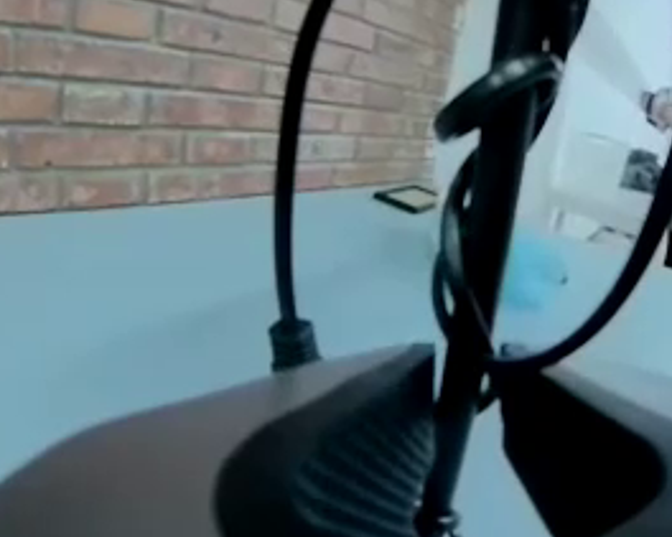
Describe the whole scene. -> Dark gripper parts fill the bottom of the view, with black cables and a dark pole rising above them. Behind them is a pale blue surface that meets a reddish brick wall on the left. A small dark-framed flat object lies near the wall, and a blurry bright blue thing is partly hidden behind the pole.
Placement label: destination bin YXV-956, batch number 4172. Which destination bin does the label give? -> The label gives destination bin YXV-956.
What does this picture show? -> A close view past a gripper and its black cables, with a pale blue surface and a brick wall behind.
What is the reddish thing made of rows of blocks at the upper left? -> A brick wall
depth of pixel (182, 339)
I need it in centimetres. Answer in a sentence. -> The distance between the lens and pixel (182, 339) is 35.2 cm.
